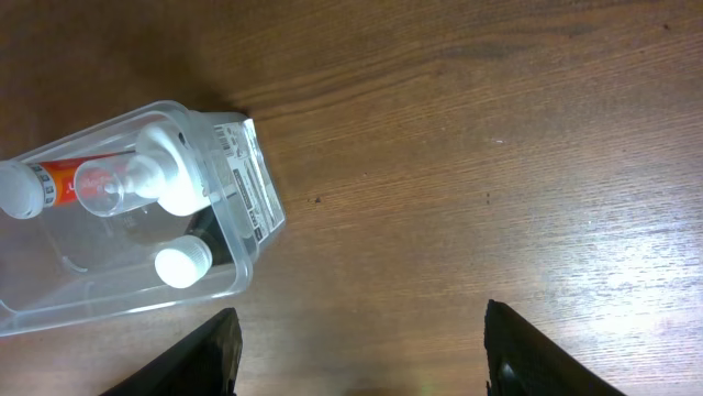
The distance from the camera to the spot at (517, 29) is 25 centimeters.
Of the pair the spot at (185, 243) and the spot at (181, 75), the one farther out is the spot at (181, 75).
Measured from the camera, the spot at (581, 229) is 27 centimeters away.
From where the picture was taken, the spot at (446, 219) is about 29 centimeters away.
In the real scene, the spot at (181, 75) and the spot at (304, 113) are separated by 12 centimeters, point to point.
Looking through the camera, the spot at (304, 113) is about 30 centimeters away.
